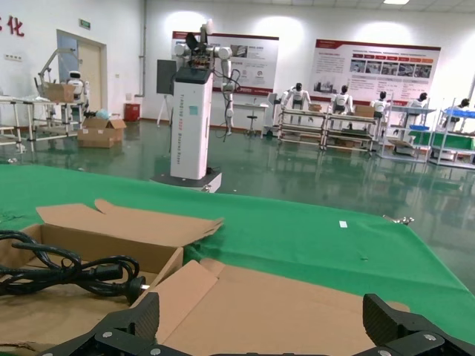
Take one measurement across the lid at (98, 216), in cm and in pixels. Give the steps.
Actual span: about 31.1 cm
Edges: (39, 207), (209, 235)
Span in the image = sqrt((209 - 39)^2 + (235 - 207)^2) = 172 px
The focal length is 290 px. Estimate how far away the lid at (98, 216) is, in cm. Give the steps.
Depth = focal length * actual span / span in the image = 290 * 31.1 / 172 = 52.4 cm
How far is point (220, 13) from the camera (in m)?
6.476
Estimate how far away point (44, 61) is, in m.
4.963
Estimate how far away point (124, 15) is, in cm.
635.9
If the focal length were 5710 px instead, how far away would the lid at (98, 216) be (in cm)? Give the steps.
Depth = focal length * actual span / span in the image = 5710 * 31.1 / 172 = 1032.4 cm
